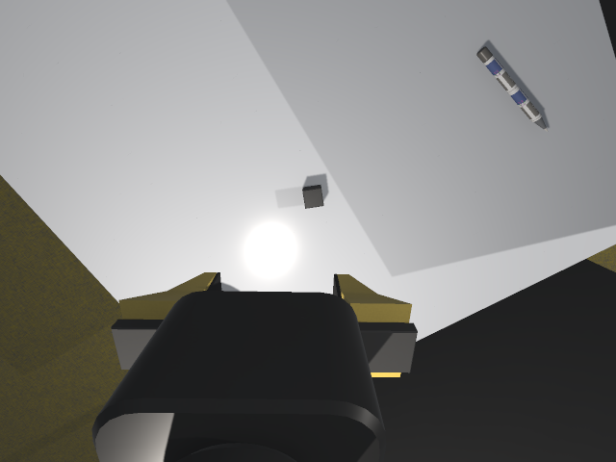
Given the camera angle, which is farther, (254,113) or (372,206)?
(372,206)

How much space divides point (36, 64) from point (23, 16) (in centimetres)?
5.5

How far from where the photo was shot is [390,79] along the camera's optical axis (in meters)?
0.41

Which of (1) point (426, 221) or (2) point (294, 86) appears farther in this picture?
(1) point (426, 221)

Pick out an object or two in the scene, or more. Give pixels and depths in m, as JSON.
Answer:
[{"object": "cube", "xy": [313, 196], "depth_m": 0.436}, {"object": "marker", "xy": [511, 87], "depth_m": 0.404}]

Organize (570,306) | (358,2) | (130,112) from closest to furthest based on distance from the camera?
(358,2), (130,112), (570,306)

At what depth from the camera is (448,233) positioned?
0.48 m

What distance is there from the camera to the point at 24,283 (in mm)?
1336

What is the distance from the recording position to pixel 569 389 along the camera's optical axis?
524 mm

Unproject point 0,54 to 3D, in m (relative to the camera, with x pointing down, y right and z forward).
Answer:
(-0.234, -0.408, 0.408)

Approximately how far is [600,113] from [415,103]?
0.842 feet

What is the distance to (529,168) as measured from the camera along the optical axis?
44.9cm

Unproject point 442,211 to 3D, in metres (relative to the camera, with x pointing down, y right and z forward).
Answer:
(-0.030, 0.205, 0.470)

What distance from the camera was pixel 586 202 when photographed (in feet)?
1.52

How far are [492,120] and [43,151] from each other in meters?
0.64

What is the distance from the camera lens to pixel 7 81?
418 millimetres

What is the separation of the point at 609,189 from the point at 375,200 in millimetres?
347

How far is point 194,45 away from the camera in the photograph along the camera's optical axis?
40.3 centimetres
